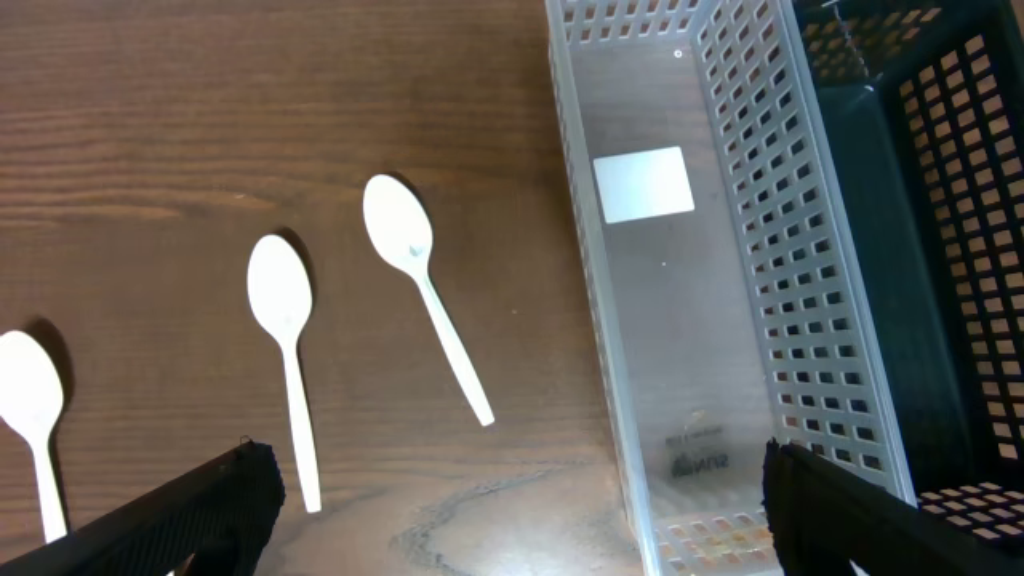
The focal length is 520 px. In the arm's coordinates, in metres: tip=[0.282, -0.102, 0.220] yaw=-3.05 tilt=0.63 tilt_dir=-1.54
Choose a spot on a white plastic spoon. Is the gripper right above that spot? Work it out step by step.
White plastic spoon: pixel (29, 381)
Spot straight below the gripper: (495, 406)
Offset right in the image ≈ -0.279 m
Offset up in the image ≈ 0.011 m
Image right, in the arm's axes = (cos(yaw), sin(yaw)) = (cos(-3.05), sin(-3.05)) = (-0.996, -0.091)
Image up, in the arm's axes = (-sin(yaw), cos(yaw)) = (0.091, -0.996)
Move = offset right · image right + offset up · image up = -0.279 · (-0.996, -0.091) + 0.011 · (0.091, -0.996) = (0.279, 0.014) m
Target = tip + move = (0.282, -0.102) + (0.279, 0.014) = (0.561, -0.088) m
Length of the move = √(0.279² + 0.014²) = 0.279 m
Lined up (within 0.02 m)? 0.279 ≥ 0.02, so no
